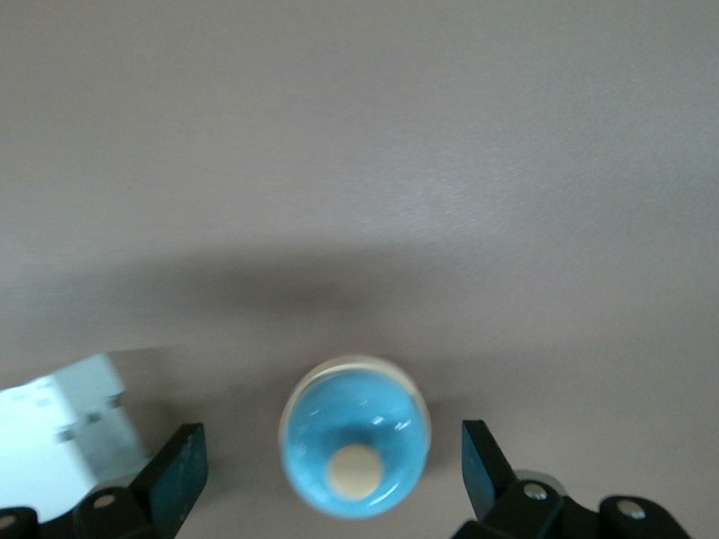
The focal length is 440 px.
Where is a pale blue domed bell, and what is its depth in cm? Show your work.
Pixel: (355, 435)
Edge pixels: (280, 437), (429, 437)
Size in pixels = 429 − 280 = 149 px
True size ≈ 6.0 cm
Distance = focal length × true size ÷ size in pixels = 440 × 6.0 ÷ 149 = 17.7 cm
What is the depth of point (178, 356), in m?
0.194
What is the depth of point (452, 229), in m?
0.191
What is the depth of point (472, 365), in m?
0.196
